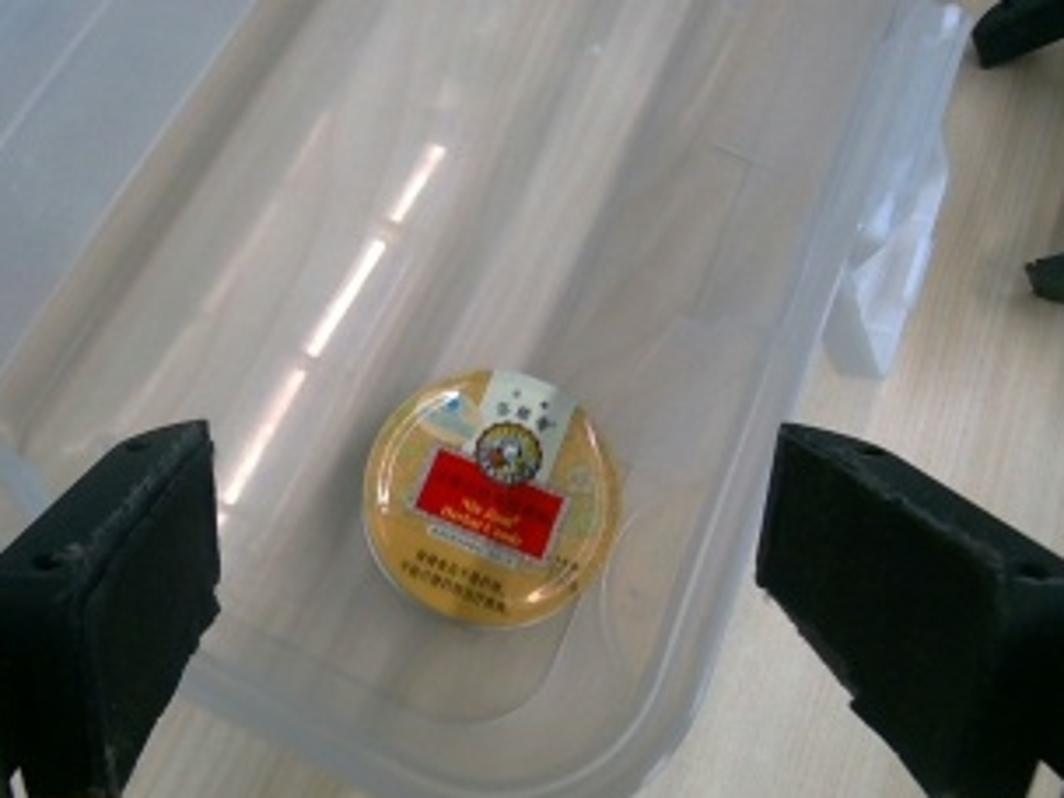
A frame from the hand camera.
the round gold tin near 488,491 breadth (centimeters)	6.8
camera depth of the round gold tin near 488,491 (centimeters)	20.5
